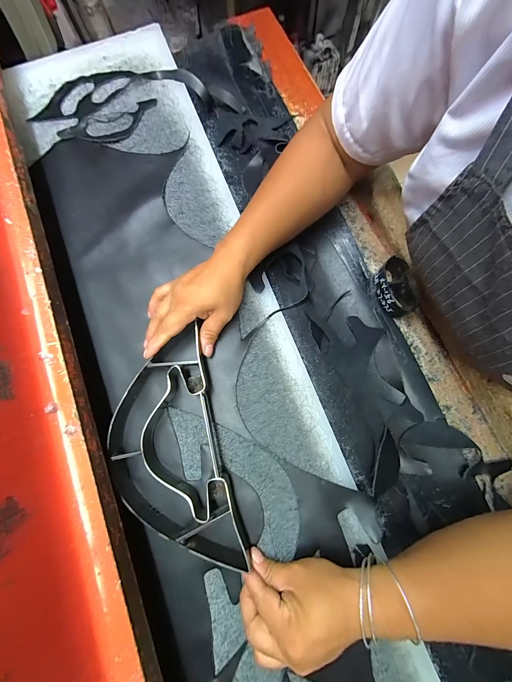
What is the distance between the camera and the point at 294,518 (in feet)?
0.978

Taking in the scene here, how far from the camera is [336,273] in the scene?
0.390 meters

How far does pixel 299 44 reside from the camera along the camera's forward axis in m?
1.496

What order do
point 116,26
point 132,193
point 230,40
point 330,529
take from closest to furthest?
1. point 330,529
2. point 132,193
3. point 230,40
4. point 116,26

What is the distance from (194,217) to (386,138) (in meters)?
0.254

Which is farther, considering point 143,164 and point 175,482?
point 143,164

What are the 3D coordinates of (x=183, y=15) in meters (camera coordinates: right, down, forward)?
(-0.379, -1.705, 1.362)

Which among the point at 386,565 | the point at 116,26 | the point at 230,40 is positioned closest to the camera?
the point at 386,565

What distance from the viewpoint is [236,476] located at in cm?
30.9

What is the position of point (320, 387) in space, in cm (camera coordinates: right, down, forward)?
(9.0, 6.5, 36.3)

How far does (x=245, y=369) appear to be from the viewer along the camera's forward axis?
13.20 inches

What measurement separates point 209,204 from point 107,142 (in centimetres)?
20.0

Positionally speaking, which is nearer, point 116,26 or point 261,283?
point 261,283

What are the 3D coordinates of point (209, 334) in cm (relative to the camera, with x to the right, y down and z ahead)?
(-5.7, -0.8, 32.0)

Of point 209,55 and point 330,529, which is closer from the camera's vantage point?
point 330,529

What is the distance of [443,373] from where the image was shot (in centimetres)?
34.7

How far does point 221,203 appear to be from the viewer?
0.388 metres

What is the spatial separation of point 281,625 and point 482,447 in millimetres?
301

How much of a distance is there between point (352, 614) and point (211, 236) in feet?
1.465

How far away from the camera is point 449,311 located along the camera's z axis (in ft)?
0.828

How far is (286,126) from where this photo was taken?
16.82 inches

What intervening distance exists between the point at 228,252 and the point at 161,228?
0.140 meters

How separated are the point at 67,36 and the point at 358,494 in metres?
1.969
